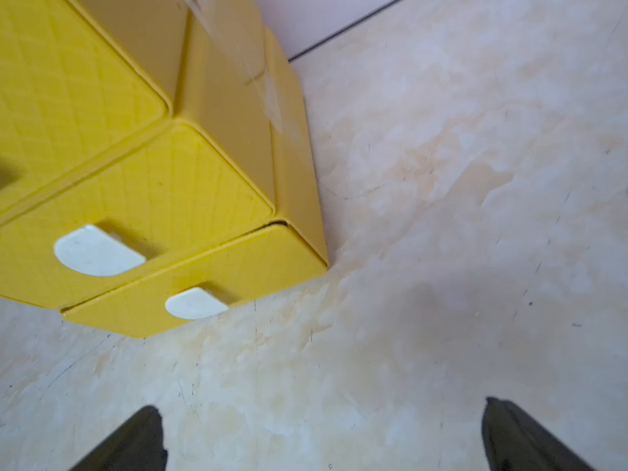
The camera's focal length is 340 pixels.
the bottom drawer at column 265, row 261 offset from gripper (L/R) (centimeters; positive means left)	+4
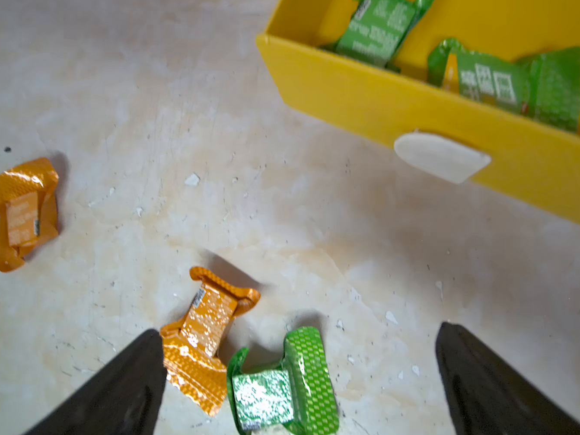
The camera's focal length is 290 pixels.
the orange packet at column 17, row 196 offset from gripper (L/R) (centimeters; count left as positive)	+26
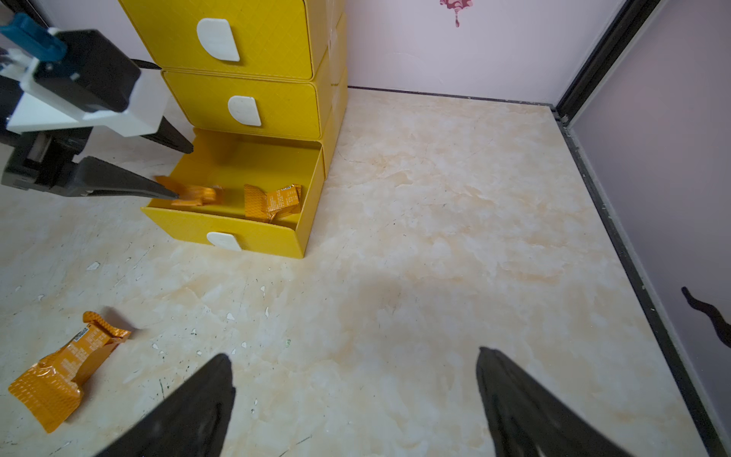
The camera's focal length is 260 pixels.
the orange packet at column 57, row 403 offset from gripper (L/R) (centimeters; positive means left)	+28
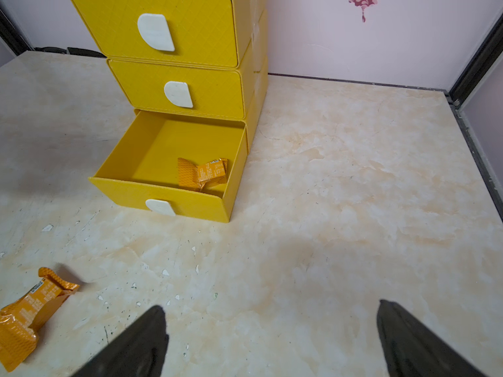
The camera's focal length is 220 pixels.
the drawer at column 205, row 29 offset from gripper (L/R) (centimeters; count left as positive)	+8
